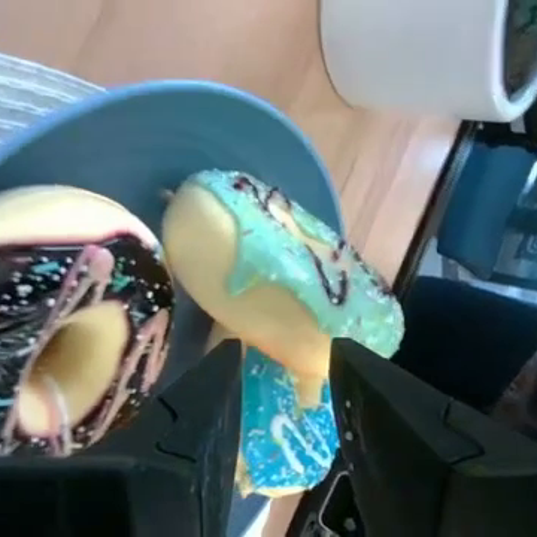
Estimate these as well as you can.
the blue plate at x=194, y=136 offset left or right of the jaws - 2.0 cm left
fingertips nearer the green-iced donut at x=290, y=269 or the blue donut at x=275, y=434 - the green-iced donut
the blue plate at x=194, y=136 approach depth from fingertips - 4.9 cm
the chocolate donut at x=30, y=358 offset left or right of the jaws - 5.1 cm left
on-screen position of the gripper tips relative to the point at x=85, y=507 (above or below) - above
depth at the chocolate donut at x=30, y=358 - 10.2 cm
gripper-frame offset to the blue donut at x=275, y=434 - 0.6 cm right, 5.1 cm down, 3.7 cm forward
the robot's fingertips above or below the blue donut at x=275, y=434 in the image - above
